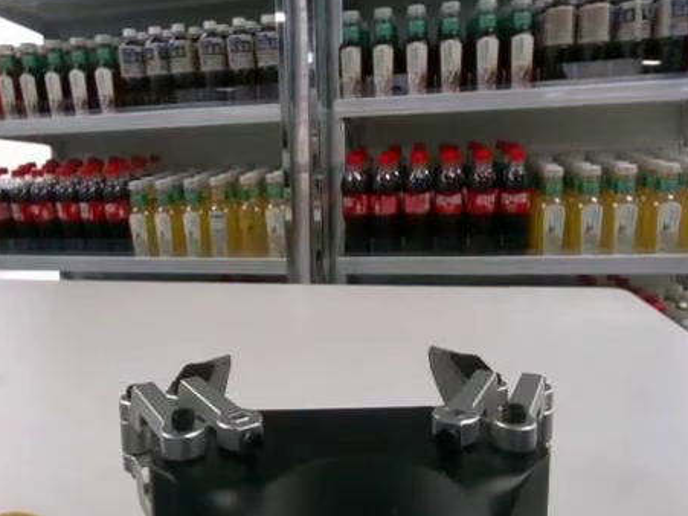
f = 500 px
* **nearer of pixel (185, 161) and pixel (67, 57):** pixel (67, 57)
* **depth of pixel (549, 144) (m):** 1.4
* **pixel (455, 217) distance from lens (m):** 1.1
